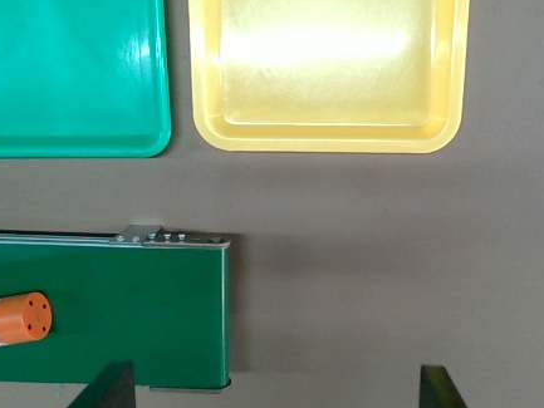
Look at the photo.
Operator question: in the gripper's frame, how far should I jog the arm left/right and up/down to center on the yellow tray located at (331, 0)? 31 mm right, then 220 mm up.
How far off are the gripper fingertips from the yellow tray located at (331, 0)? 409 mm.
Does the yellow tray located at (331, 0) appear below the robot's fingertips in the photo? No.
